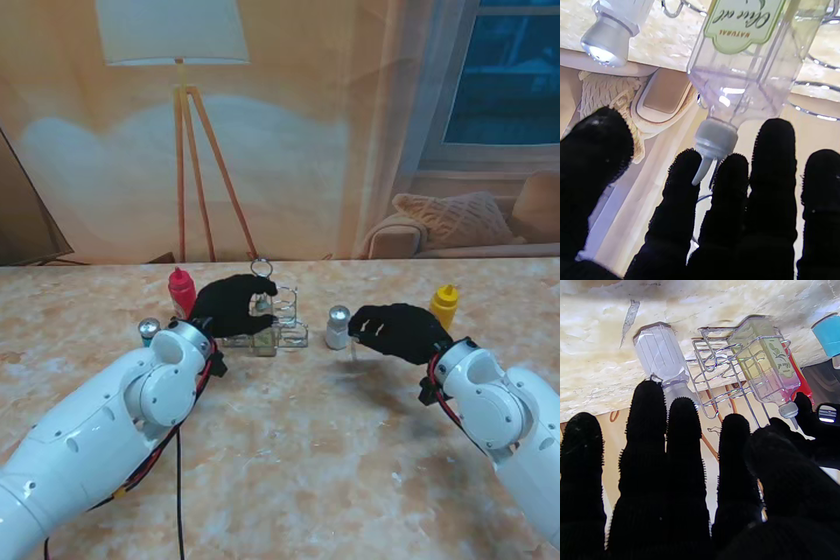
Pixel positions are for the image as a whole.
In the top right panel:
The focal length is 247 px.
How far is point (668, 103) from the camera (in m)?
0.478
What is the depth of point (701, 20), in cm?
25.8
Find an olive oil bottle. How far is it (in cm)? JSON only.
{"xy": [746, 59], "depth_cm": 10.6}
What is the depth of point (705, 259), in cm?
11.1
